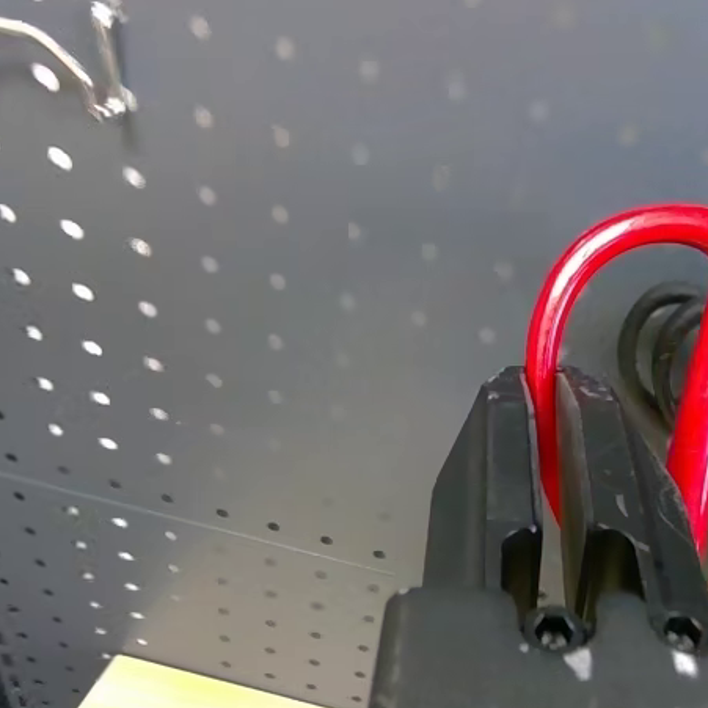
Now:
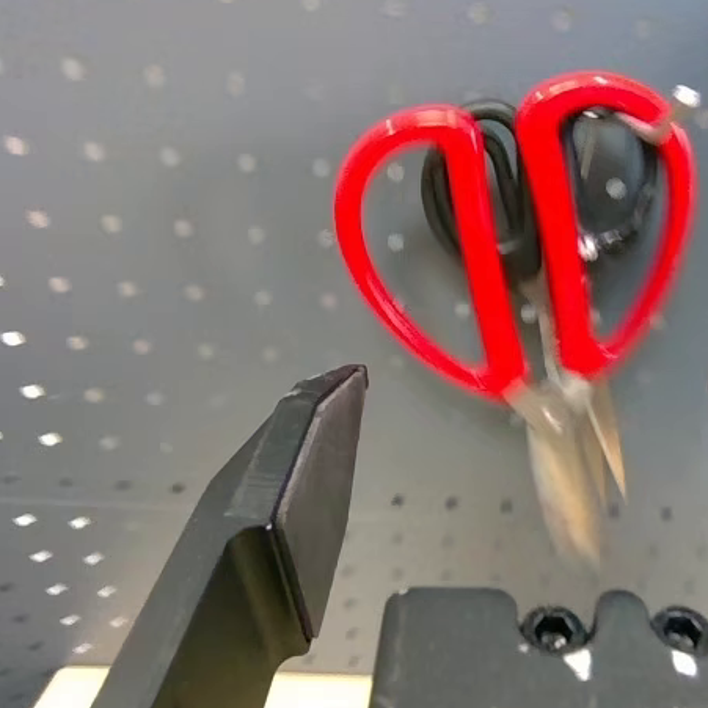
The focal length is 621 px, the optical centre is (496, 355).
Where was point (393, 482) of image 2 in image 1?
hidden
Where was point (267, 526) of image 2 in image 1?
on the gripper
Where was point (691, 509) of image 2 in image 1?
out of view
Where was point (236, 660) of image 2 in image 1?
on the gripper
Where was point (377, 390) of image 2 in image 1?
hidden
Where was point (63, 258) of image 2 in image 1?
[216, 303]
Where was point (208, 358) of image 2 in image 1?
[331, 417]
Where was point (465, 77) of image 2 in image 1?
hidden
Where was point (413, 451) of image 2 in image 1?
hidden
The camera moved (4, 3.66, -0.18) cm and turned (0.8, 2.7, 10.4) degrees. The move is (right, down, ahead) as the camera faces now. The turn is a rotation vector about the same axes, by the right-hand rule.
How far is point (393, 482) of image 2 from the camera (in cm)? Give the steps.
In image 1: hidden, so can't triangulate
Depth by eye ≈ 25.6 cm
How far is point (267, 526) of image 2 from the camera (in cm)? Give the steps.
In image 1: it moves with the camera, so can't triangulate
Depth by eye ≈ 8.5 cm
